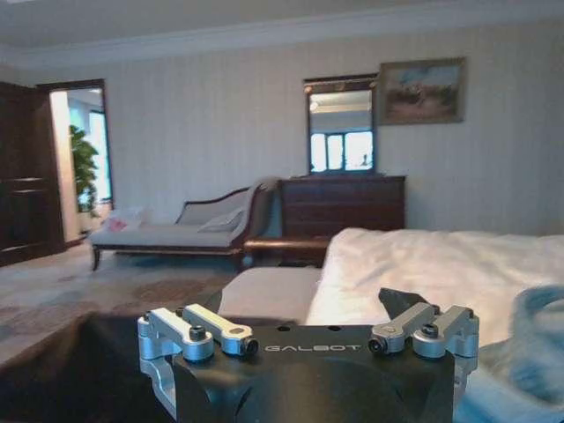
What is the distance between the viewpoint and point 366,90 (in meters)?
3.446

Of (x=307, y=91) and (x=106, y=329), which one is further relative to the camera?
(x=307, y=91)

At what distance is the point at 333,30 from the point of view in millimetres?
3460

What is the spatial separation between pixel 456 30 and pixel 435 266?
3.158m

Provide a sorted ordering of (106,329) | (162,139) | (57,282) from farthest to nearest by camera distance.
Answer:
(162,139), (57,282), (106,329)

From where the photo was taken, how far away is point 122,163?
4.054 meters

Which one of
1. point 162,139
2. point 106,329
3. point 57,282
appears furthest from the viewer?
point 162,139

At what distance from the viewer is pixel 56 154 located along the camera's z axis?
14.017ft

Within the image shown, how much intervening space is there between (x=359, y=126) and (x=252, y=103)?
3.774ft

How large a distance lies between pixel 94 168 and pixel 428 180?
411.1cm

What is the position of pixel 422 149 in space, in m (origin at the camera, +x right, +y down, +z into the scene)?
(1.397, -0.661, 3.438)

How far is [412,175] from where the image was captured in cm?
348.4

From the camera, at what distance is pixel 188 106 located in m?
3.831

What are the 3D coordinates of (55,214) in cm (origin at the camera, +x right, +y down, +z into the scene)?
(-280.9, -1.4, 426.3)

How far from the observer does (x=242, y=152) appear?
148.70 inches

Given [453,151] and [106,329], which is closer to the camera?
[106,329]

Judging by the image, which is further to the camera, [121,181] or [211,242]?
[121,181]

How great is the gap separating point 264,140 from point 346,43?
4.162 ft

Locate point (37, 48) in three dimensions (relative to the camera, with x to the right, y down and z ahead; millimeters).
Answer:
(-2884, -1968, 4065)

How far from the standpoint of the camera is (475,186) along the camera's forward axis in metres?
3.383

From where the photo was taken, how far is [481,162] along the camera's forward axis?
10.990ft

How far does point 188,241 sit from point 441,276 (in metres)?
2.614

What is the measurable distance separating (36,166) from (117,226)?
149.9cm
